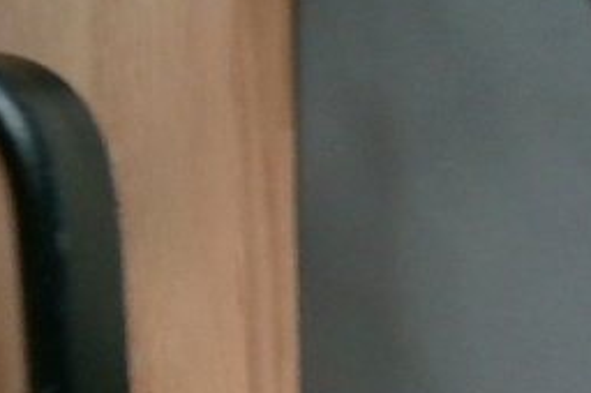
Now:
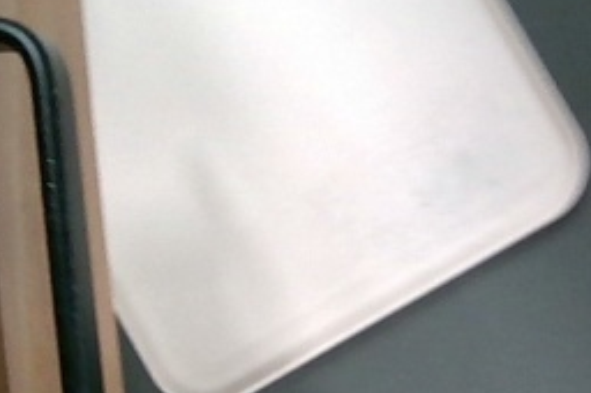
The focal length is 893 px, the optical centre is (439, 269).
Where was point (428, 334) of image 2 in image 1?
out of view
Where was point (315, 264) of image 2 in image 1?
out of view
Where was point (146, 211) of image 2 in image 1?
out of view
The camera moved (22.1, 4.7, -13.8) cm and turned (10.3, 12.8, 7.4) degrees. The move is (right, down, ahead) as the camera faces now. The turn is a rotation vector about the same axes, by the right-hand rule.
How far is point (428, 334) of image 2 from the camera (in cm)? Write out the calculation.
In image 1: out of view, so can't triangulate
Depth ~ 49.5 cm
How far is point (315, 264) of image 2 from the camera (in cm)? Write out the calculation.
In image 1: out of view, so can't triangulate
Depth ~ 49.9 cm
